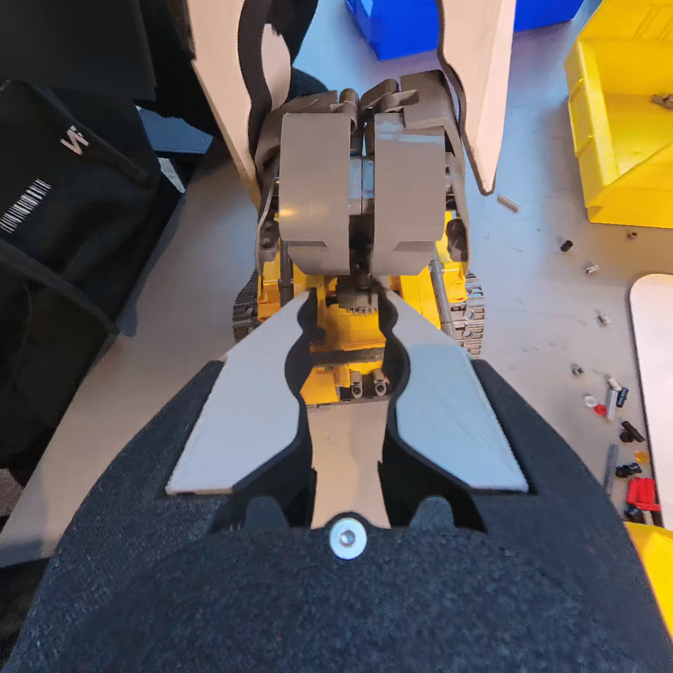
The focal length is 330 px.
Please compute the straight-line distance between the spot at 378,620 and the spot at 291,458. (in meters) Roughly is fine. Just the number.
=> 0.03
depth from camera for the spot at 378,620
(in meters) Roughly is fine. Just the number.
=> 0.04
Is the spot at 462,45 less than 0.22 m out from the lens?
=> Yep.
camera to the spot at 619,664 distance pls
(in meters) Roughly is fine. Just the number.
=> 0.04
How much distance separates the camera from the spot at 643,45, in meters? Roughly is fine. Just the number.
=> 0.31
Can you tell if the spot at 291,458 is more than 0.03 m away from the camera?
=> Yep.
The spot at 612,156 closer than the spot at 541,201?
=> Yep.
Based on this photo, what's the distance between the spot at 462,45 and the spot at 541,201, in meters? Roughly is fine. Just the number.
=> 0.27
